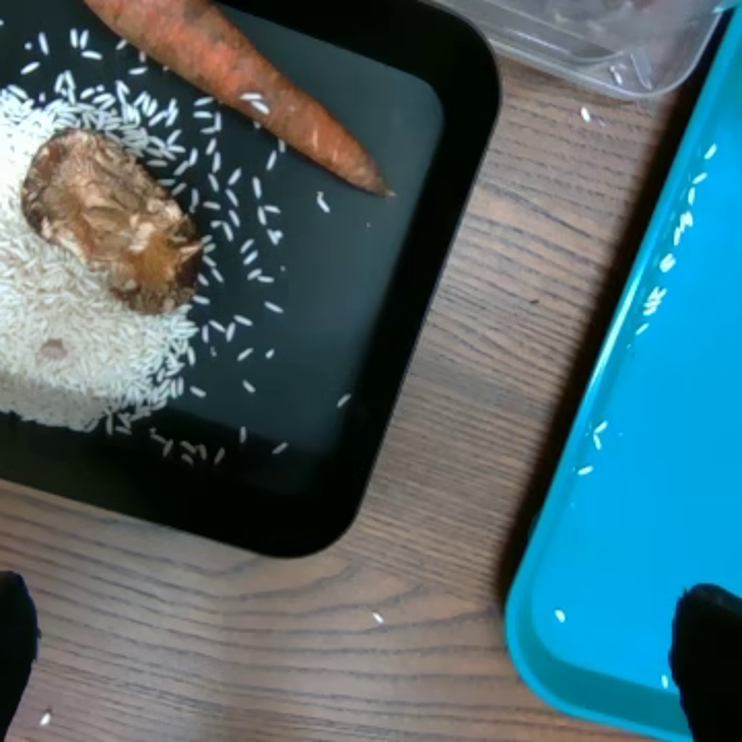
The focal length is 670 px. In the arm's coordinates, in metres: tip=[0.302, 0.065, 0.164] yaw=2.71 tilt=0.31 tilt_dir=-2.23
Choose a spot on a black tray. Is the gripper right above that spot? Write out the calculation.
Black tray: at (388, 58)
Spot straight below the gripper: (321, 394)
Gap right in the picture ≈ 0.024 m
Gap up in the picture ≈ 0.123 m
Picture right, in the arm's axes = (cos(yaw), sin(yaw)) = (cos(2.71), sin(2.71)) = (-0.908, 0.418)
Picture up, in the arm's axes = (-sin(yaw), cos(yaw)) = (-0.418, -0.908)
Move = gap right · picture right + gap up · picture up = 0.024 · (-0.908, 0.418) + 0.123 · (-0.418, -0.908) = (-0.073, -0.102) m
New position = tip + move = (0.302, 0.065) + (-0.073, -0.102) = (0.229, -0.037) m
Length of the move = √((-0.073)² + (-0.102)²) = 0.125 m
Lined up (within 0.02 m)? 0.125 ≥ 0.02, so no
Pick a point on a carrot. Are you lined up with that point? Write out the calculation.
Carrot: at (182, 31)
Spot straight below the gripper: (321, 394)
Gap right in the picture ≈ -0.046 m
Gap up in the picture ≈ 0.124 m
Picture right, in the arm's axes = (cos(yaw), sin(yaw)) = (cos(2.71), sin(2.71)) = (-0.908, 0.418)
Picture up, in the arm's axes = (-sin(yaw), cos(yaw)) = (-0.418, -0.908)
Move = gap right · picture right + gap up · picture up = -0.046 · (-0.908, 0.418) + 0.124 · (-0.418, -0.908) = (-0.010, -0.132) m
New position = tip + move = (0.302, 0.065) + (-0.010, -0.132) = (0.292, -0.067) m
Length of the move = √((-0.010)² + (-0.132)²) = 0.132 m
Lined up (within 0.02 m)? 0.132 ≥ 0.02, so no
